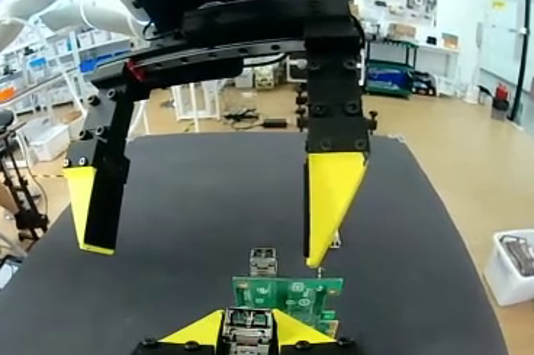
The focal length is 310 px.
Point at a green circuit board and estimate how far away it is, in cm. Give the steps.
Location: (302, 299)
Endpoints: (236, 304), (325, 306)
Span in the image = √((325 − 236)² + (306 − 304)²) = 89 px
Real span ≈ 5.7 cm
Depth = focal length × real span ÷ span in the image = 310 × 5.7 ÷ 89 = 19.9 cm
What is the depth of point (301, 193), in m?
0.50
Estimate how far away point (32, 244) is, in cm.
149.4
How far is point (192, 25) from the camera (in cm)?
11.9
